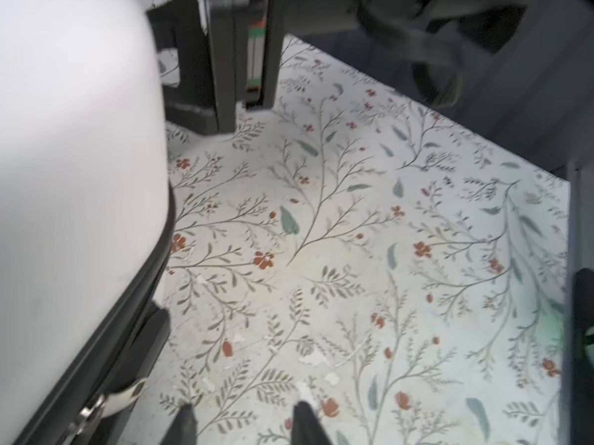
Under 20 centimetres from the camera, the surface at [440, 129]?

No

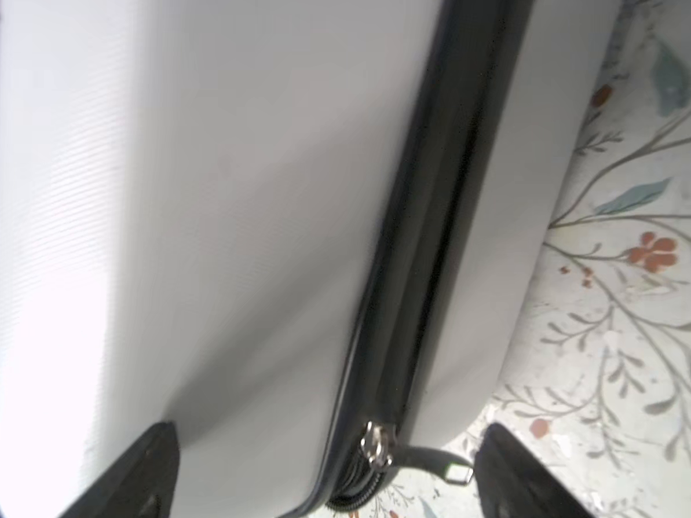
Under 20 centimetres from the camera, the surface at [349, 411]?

Yes

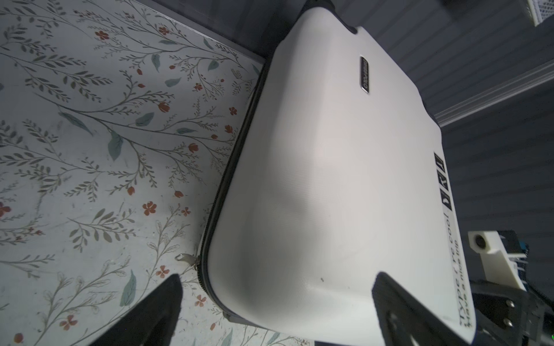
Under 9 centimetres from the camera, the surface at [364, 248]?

No

